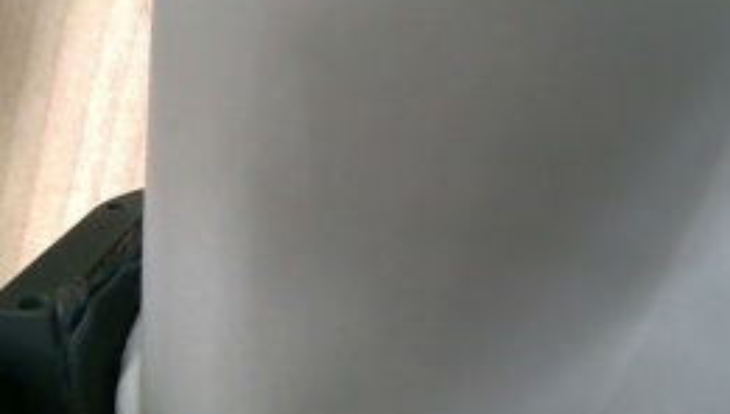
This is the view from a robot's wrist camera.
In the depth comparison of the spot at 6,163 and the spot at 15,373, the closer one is the spot at 15,373.
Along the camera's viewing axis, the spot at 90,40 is 13.6 cm out.
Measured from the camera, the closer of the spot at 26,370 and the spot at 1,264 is the spot at 26,370.
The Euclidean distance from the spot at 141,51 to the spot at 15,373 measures 8.9 cm.
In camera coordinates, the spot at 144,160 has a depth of 13.6 cm.
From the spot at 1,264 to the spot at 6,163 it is 2.2 cm.
